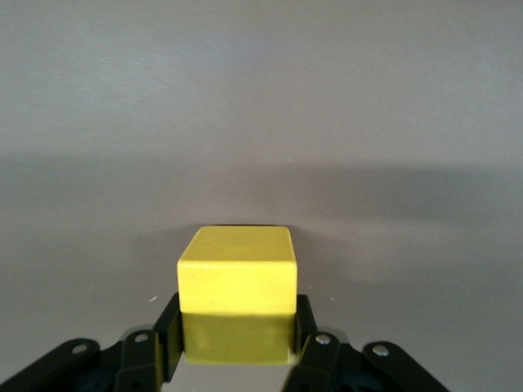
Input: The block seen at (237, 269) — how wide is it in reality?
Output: 5.0 centimeters
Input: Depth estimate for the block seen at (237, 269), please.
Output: 13.1 centimeters
